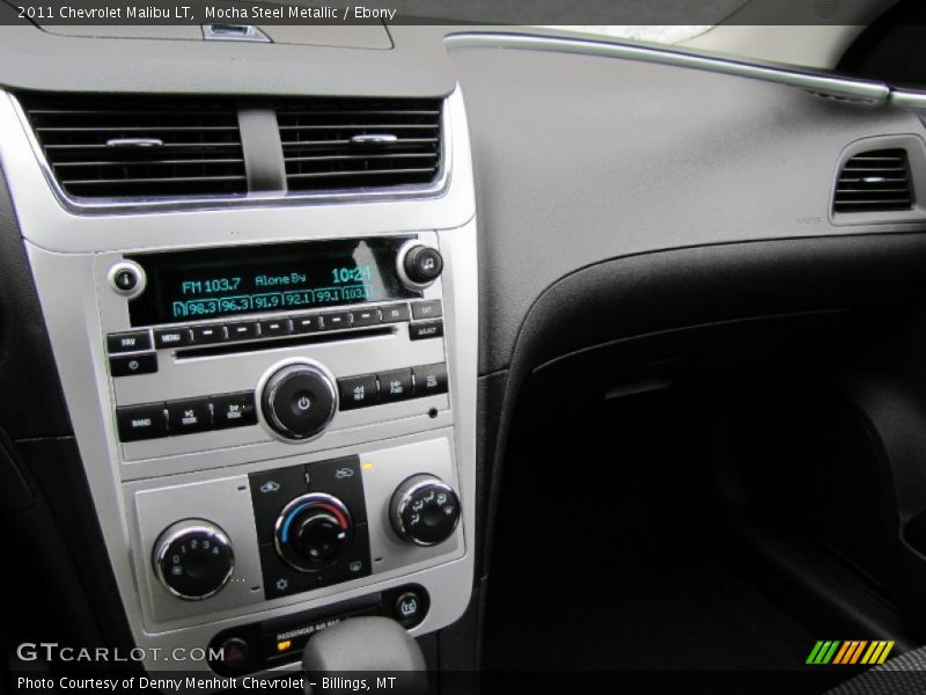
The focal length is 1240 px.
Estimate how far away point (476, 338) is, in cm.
84.8
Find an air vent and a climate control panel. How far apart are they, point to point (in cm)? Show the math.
Air vent: at (139, 146), depth: about 73.7 cm
Climate control panel: at (296, 528), depth: about 78.4 cm
Difference in the image plane: about 25.0 cm
Depth difference = 78.4 - 73.7 = 4.7 cm
Distance = sqrt(difference in the image plane^2 + depth difference^2) = sqrt(25.0^2 + 4.7^2) = 25.4 cm
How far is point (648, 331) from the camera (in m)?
1.024
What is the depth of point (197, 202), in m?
0.751
